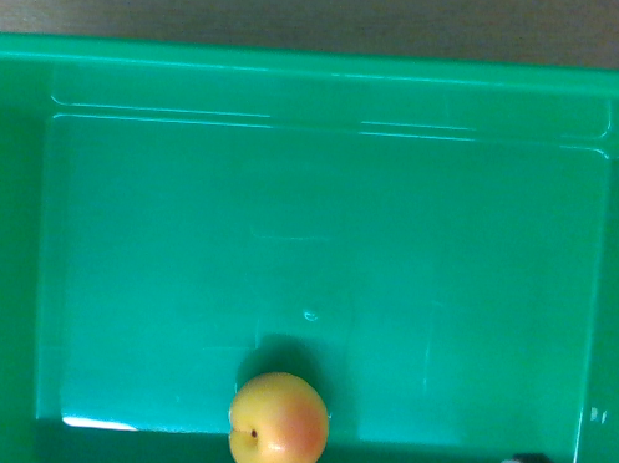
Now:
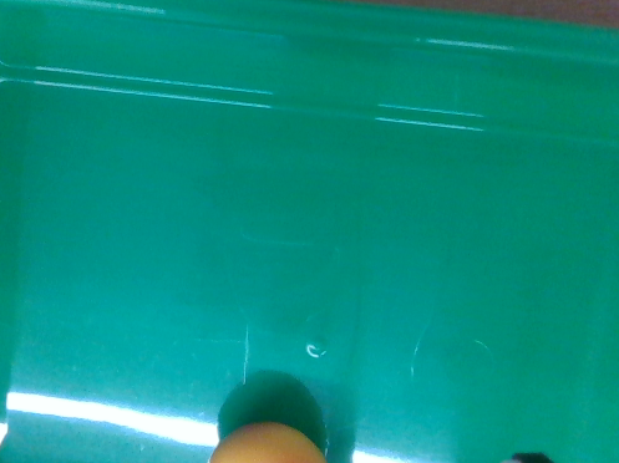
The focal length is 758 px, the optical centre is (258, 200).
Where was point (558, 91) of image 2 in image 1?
[475, 106]
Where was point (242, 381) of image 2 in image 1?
[254, 345]
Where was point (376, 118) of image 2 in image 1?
[349, 132]
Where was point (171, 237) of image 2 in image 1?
[193, 232]
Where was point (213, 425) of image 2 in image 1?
[233, 379]
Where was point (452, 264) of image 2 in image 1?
[415, 243]
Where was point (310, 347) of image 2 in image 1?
[307, 314]
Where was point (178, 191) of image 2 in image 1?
[198, 195]
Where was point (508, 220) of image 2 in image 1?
[456, 207]
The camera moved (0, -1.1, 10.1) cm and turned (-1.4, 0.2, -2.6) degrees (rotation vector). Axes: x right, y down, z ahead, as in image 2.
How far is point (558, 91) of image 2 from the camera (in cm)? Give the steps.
Match in image 1: (475, 106)
Lens distortion: small
Without the rotation = (475, 106) rotated by (1.4, -0.2, 2.6) degrees = (477, 97)
Parallax in x = 477 - 558 = -81 px
Pixels from centre = 477 - 258 = 219 px
Depth = (focal length × move right - pixels from centre × move ahead) / parallax = (758 × 0 - 219 × 10.1) / (-81) = (0 - 2211.9) / (-81) = -2211.9 / (-81) = 27.3 cm
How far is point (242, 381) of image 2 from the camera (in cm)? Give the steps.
Match in image 1: (254, 345)
Lens distortion: small
Without the rotation = (254, 345) rotated by (1.4, -0.2, 2.6) degrees = (245, 326)
Parallax in y = 326 - 381 = -55 px
Pixels from centre = 326 - 200 = 126 px
Depth = (focal length × move down - pixels from centre × move ahead) / parallax = (758 × (-1.1) - 126 × 10.1) / (-55) = (-833.8 - 1272.6) / (-55) = -2106.4 / (-55) = 38.3 cm
